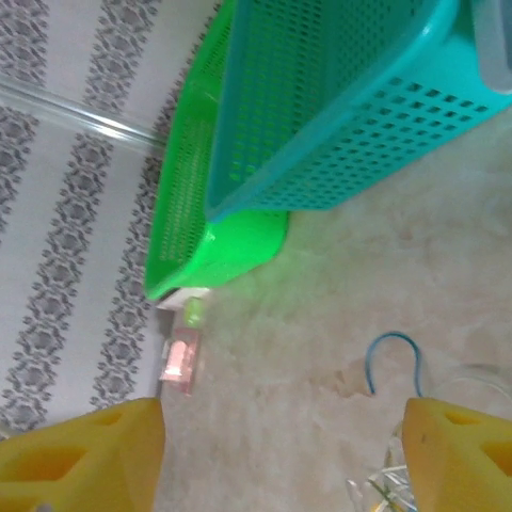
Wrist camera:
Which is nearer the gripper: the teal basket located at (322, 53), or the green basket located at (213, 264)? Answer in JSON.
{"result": "green basket"}
